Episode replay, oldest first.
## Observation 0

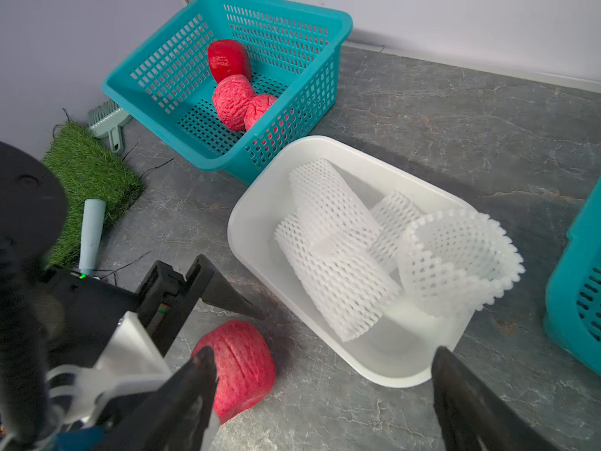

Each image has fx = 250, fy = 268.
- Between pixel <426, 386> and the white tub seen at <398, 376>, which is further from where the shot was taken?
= pixel <426, 386>
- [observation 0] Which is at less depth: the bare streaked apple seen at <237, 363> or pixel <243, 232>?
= bare streaked apple seen at <237, 363>
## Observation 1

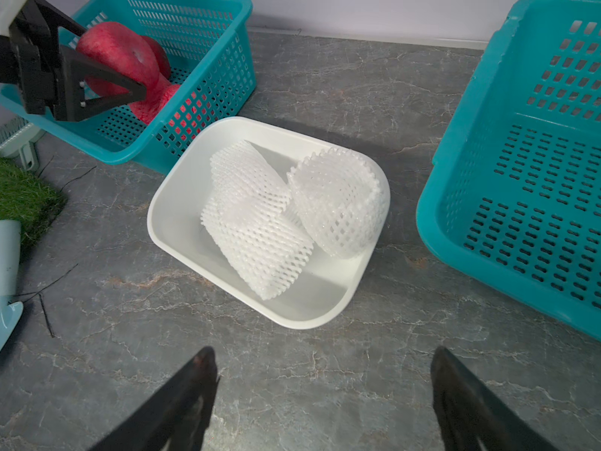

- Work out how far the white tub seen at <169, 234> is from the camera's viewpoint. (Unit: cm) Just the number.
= 29
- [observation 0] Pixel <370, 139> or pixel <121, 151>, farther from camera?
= pixel <121, 151>
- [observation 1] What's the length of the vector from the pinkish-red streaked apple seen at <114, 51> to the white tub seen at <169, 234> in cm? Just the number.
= 21
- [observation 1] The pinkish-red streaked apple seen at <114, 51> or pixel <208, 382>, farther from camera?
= pinkish-red streaked apple seen at <114, 51>
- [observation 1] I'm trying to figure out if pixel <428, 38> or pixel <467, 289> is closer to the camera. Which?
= pixel <467, 289>
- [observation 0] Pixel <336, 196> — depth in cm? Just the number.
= 24
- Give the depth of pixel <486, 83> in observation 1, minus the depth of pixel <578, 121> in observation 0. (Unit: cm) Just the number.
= -8
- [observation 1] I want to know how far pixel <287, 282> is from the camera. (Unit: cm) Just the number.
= 23
